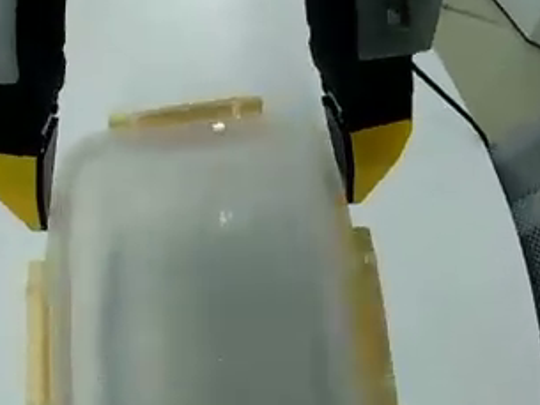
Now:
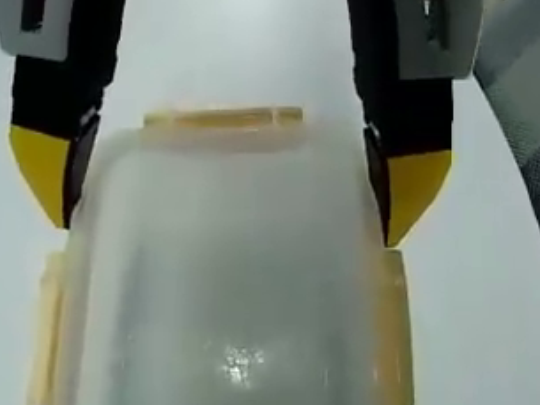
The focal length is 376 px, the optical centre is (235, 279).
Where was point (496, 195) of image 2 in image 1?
[514, 398]
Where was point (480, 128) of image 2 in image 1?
[511, 298]
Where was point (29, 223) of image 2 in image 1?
out of view
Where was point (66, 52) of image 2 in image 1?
on the gripper
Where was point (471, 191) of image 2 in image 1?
out of view
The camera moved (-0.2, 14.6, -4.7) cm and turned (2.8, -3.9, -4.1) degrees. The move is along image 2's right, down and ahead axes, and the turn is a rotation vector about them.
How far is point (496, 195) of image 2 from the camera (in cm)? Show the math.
Match in image 1: (514, 398)
Lens distortion: too large to triangulate
Depth ≈ 20.0 cm
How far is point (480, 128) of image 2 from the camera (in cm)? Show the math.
Match in image 1: (511, 298)
Lens distortion: too large to triangulate
Depth ≈ 21.9 cm
